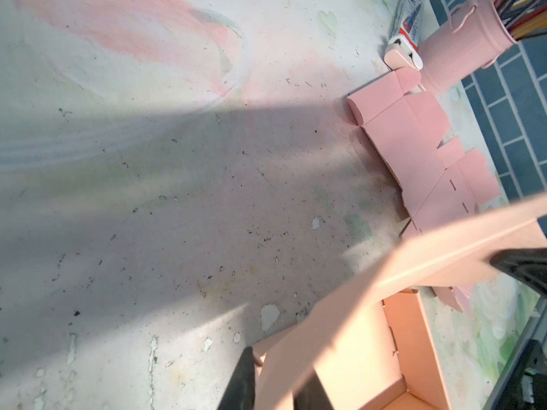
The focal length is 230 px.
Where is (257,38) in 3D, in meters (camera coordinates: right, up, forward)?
(-0.019, 0.178, 0.280)

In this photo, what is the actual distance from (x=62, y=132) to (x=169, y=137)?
0.069 metres

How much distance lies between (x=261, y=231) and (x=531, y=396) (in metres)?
0.487

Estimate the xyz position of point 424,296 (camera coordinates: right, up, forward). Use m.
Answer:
(0.202, -0.115, 0.301)

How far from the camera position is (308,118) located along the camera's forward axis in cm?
28.5

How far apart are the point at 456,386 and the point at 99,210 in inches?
17.54

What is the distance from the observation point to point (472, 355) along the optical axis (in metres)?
0.322

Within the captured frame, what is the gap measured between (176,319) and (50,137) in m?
0.148

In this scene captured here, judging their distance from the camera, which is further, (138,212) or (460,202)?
(460,202)

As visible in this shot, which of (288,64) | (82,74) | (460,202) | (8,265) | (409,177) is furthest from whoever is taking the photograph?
(460,202)

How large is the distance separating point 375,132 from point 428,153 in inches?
4.93

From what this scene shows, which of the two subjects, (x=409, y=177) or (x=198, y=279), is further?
(x=409, y=177)

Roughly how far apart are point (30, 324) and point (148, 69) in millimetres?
194

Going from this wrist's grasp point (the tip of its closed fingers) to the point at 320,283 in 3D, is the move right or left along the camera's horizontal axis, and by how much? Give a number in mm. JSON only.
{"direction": "right", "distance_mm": 49}

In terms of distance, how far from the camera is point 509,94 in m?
0.546

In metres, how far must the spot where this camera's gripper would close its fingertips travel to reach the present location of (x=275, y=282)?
0.119

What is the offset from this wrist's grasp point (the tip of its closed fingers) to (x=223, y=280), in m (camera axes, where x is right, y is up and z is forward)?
(-0.040, -0.001, 0.098)

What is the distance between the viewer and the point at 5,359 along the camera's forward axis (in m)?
0.122

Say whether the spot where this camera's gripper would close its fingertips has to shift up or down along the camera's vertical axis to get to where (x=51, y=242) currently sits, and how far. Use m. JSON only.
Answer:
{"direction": "up", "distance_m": 0.036}

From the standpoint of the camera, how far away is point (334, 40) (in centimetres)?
35.1

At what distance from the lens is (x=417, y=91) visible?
43.4cm

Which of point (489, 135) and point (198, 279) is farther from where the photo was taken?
point (489, 135)

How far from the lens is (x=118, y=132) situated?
18.2cm

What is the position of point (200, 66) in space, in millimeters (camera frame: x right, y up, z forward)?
(-71, 124, 234)

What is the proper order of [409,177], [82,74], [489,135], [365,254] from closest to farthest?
[82,74]
[365,254]
[409,177]
[489,135]

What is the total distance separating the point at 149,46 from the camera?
214 mm

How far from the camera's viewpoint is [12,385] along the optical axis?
0.392ft
